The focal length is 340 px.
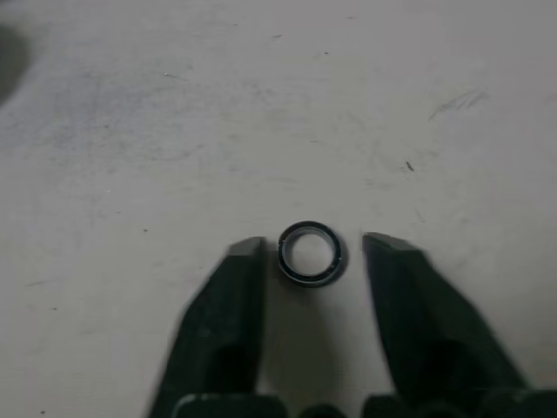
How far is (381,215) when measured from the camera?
11.4 cm

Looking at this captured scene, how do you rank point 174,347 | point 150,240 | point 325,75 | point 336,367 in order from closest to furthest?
point 174,347, point 336,367, point 150,240, point 325,75

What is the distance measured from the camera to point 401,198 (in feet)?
0.38

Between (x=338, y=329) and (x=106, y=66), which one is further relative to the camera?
(x=106, y=66)

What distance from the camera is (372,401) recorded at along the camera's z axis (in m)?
0.06

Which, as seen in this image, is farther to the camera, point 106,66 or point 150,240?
point 106,66

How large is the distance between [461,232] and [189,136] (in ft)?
0.34

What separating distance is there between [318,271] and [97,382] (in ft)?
0.23

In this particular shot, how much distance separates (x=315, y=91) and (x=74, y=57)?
0.372 feet

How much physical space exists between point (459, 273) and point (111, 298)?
10.7cm

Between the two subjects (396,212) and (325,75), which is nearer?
(396,212)

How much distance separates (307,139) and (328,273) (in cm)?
5.2

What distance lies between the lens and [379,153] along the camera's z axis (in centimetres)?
12.5

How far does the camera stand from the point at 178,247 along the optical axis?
0.366 feet

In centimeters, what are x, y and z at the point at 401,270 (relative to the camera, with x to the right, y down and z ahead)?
(2.9, 1.3, 7.8)

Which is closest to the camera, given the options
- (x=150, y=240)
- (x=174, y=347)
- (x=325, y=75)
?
(x=174, y=347)

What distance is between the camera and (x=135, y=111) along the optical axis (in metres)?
0.14

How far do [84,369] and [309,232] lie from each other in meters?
0.08

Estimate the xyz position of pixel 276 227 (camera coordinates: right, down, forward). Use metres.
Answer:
(0.001, 0.005, 0.113)

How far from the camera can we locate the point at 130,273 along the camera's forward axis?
0.357ft

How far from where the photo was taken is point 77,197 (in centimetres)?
12.3

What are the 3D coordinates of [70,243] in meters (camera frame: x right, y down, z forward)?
(-0.068, 0.011, 0.115)

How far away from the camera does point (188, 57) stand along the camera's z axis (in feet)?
0.50
